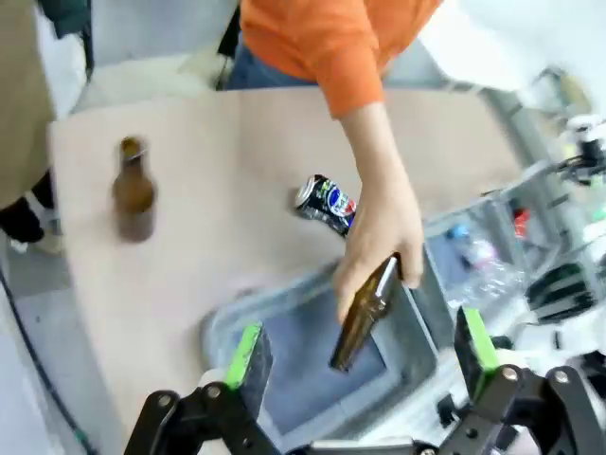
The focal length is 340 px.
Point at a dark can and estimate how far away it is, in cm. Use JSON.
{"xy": [320, 199], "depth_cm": 52.3}
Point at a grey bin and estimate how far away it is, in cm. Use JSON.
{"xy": [312, 402], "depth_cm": 44.4}
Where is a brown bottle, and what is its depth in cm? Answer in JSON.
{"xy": [133, 189], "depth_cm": 31.2}
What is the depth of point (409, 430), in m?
0.64
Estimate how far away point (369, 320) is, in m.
0.35
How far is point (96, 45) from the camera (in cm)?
140.2
